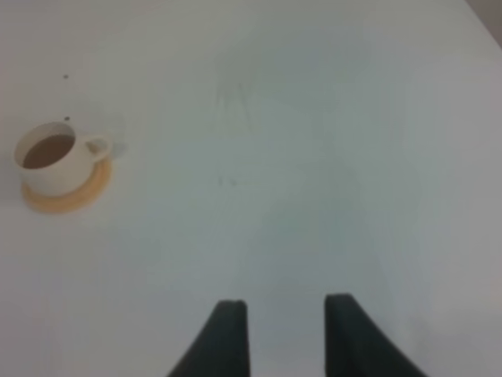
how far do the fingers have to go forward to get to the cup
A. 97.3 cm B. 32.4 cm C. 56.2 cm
B.
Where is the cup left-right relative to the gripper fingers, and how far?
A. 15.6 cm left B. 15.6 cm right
A.
